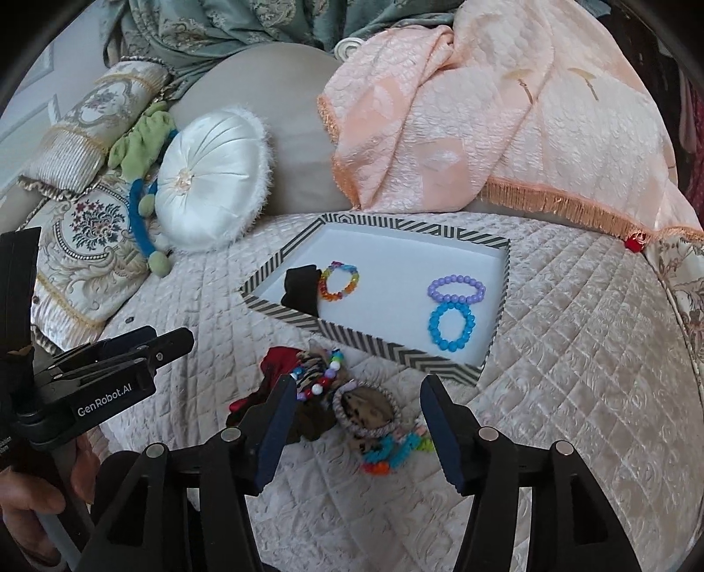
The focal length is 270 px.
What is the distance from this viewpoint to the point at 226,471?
0.058m

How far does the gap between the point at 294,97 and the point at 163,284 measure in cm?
53.7

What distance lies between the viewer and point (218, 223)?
523 millimetres

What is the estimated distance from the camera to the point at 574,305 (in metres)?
0.272

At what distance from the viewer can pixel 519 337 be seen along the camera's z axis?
0.263m

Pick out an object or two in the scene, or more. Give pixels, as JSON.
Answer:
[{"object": "neon plastic chain bracelet", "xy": [396, 453]}]

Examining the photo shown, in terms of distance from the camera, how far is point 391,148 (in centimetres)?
43.9

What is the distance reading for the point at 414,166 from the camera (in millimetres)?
461

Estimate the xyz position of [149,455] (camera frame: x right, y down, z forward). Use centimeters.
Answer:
(-6.3, 4.4, 5.7)

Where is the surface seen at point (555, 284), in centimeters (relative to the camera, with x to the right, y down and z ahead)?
(28.2, -4.0, 30.4)

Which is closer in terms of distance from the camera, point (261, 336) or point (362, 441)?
point (362, 441)

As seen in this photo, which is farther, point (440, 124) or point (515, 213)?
point (515, 213)

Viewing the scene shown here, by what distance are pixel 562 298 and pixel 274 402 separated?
0.367m

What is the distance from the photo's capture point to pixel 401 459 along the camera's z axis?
0.629 ft

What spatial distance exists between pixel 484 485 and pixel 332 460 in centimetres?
18.6

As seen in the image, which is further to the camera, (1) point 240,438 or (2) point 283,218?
(2) point 283,218

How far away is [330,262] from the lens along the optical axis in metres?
0.425

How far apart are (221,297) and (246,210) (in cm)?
21.9
